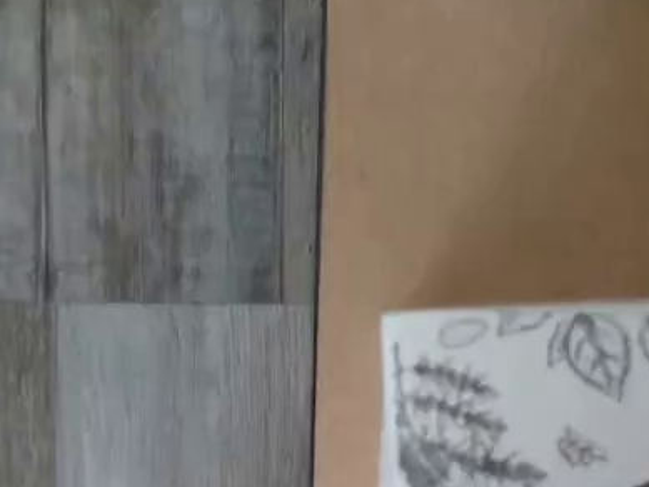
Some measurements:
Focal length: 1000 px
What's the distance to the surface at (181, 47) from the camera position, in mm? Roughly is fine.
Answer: Approximately 376 mm.
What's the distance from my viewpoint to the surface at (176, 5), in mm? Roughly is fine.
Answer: Approximately 377 mm.
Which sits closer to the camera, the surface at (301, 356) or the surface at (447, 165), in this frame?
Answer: The surface at (447, 165).
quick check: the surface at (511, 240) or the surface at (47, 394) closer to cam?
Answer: The surface at (511, 240).
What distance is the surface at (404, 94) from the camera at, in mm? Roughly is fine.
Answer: Approximately 296 mm.
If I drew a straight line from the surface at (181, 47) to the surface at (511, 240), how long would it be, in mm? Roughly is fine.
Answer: Approximately 153 mm.
